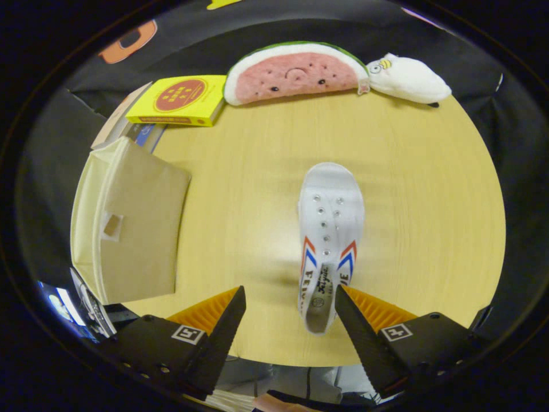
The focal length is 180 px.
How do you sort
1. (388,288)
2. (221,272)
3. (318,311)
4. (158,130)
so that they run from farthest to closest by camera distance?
(158,130), (221,272), (388,288), (318,311)

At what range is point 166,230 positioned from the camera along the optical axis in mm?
265

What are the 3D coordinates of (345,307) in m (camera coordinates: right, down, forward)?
(0.050, 0.086, 0.109)

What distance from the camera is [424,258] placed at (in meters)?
0.195

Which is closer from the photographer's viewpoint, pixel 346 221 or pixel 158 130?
pixel 346 221

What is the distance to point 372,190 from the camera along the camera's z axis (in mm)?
241

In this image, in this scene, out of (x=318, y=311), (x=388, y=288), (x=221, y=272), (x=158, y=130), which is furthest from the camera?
(x=158, y=130)

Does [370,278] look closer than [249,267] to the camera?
Yes

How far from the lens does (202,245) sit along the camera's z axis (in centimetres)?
28.2

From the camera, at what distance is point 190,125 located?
37.0 centimetres

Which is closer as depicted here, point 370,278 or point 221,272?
point 370,278

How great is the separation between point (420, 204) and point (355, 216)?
13.1cm

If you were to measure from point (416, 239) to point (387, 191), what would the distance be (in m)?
0.096

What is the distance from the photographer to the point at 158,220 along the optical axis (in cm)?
24.8

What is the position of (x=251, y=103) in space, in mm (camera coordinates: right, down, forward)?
(-56, -257, 342)

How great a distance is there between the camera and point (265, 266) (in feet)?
0.821

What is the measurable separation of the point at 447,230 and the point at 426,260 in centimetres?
6.9

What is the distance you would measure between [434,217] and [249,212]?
11.57 inches

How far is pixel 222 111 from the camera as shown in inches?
13.98

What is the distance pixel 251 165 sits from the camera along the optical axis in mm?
297

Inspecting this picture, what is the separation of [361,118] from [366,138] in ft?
0.184

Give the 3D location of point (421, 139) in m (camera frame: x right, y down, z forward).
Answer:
(0.268, -0.146, 0.238)

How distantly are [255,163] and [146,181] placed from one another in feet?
0.582
